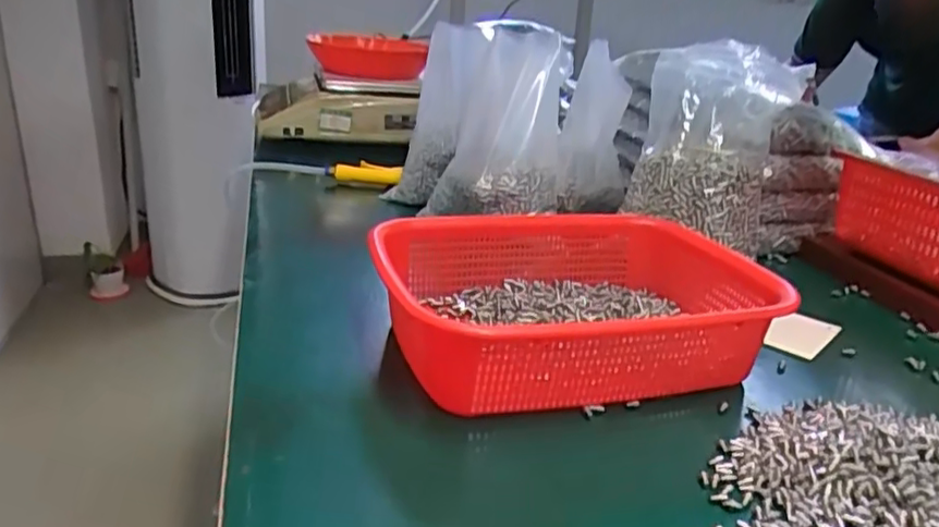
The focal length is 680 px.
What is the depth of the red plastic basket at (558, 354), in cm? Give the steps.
Edges: (389, 319), (799, 297)
True size ≈ 31.2 cm
Size in pixels = √((799 - 389)² + (319 - 297)²) = 411 px
Depth = focal length × true size / size in pixels = 680 × 31.2 / 411 = 51.6 cm
